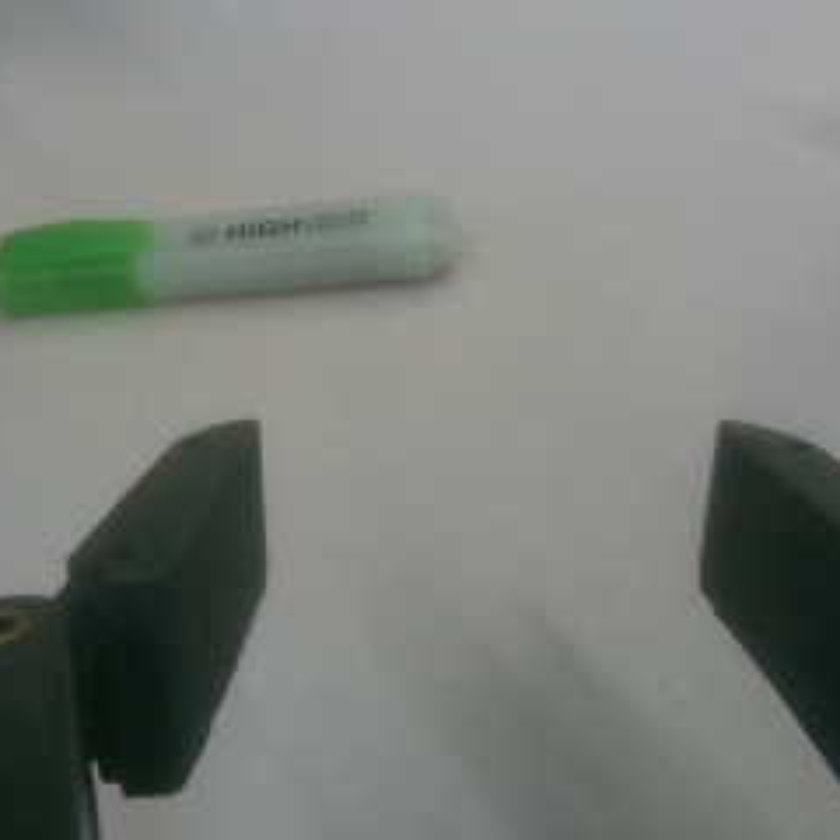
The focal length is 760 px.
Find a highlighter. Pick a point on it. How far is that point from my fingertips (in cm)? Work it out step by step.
Where the fingertips would meet: at (479, 463), depth ≈ 11.2 cm
Highlighter: at (92, 264), depth ≈ 19.3 cm
Forward = object depth - fingertip depth = 19.3 - 11.2 = 8.1 cm
Right of the fingertips ≈ -9.2 cm
Down from the fingertips ≈ -4.6 cm
Distance = √(forward² + right² + down²) = √(8.1² + (-9.2)² + (-4.6)²) = 13.1 cm
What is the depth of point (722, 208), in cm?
21.5
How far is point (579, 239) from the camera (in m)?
0.210
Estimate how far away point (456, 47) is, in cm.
28.5
